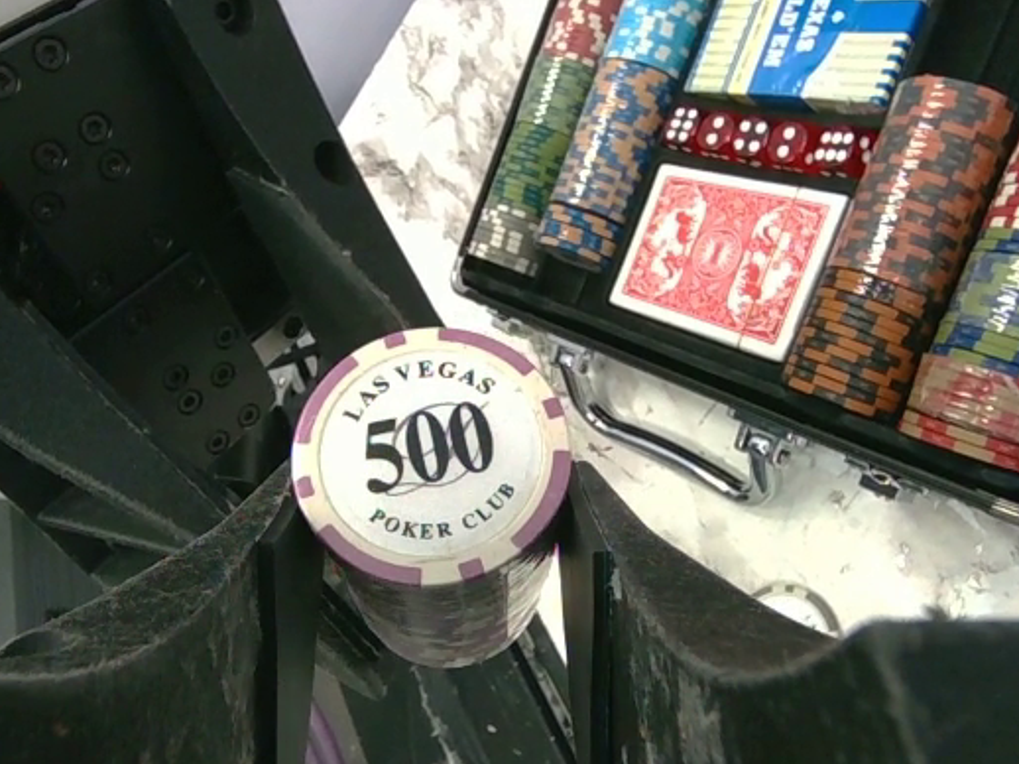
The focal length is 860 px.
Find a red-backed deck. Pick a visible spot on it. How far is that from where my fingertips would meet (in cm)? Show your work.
Where the fingertips would meet: pixel (448, 476), depth ≈ 14.9 cm
Red-backed deck: pixel (728, 254), depth ≈ 34.0 cm
Forward = object depth − fingertip depth = 34.0 − 14.9 = 19.1 cm
Right of the fingertips ≈ 10.5 cm
Down from the fingertips ≈ -6.4 cm
Distance = √(forward² + right² + down²) = √(19.1² + 10.5² + (-6.4)²) = 22.7 cm
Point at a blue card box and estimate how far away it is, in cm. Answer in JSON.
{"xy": [821, 12], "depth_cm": 32.7}
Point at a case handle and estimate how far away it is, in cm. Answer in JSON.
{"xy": [663, 445], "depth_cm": 36.5}
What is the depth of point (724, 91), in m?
0.353
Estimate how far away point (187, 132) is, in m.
0.172
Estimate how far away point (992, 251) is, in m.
0.249
